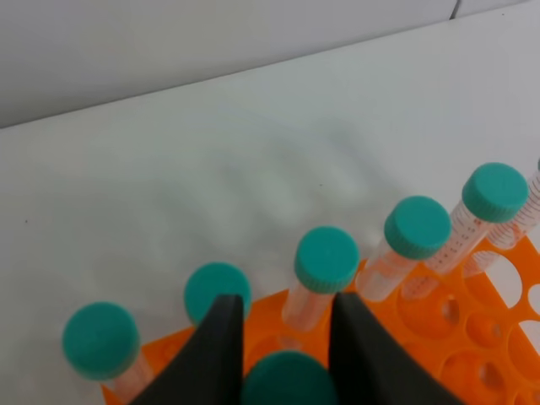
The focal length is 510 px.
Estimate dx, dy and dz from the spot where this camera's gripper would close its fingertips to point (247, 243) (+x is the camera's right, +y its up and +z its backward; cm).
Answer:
(-1.9, 0.8, -17.2)

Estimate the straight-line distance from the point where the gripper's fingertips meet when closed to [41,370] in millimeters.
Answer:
171

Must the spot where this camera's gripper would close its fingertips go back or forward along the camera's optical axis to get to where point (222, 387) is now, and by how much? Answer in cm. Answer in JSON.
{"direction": "back", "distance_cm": 3.6}

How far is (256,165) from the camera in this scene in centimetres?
32.6

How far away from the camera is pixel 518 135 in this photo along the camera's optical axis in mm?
348

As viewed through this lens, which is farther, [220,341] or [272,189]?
[272,189]

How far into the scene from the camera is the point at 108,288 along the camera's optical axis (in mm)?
274

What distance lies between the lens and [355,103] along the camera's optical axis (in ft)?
1.187

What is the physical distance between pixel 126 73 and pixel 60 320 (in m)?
0.166

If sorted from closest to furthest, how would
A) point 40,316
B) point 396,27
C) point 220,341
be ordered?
point 220,341, point 40,316, point 396,27

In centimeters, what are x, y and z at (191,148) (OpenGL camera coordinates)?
(-5.4, 3.6, -33.0)

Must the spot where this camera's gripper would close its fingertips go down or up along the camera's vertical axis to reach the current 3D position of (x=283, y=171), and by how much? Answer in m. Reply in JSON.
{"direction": "up", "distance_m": 0.051}

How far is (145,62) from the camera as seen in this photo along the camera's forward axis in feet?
1.110

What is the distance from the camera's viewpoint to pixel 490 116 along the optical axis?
36.0cm

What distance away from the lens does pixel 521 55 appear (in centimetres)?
39.1

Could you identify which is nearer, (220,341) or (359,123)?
(220,341)

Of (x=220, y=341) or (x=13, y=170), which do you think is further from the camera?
(x=13, y=170)

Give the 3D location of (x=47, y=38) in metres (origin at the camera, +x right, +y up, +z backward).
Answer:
(-0.130, 0.095, -0.296)

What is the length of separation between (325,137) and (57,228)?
175 mm

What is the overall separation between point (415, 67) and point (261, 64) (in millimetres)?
115

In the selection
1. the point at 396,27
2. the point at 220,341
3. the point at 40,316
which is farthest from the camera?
the point at 396,27

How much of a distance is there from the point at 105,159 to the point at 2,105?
7.5 centimetres

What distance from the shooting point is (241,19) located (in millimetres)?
334

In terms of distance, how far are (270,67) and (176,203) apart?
13.0 centimetres

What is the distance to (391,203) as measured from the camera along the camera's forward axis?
319 mm

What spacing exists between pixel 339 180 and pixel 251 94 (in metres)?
0.089

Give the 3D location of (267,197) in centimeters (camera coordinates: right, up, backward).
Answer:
(-0.5, 0.4, -31.4)
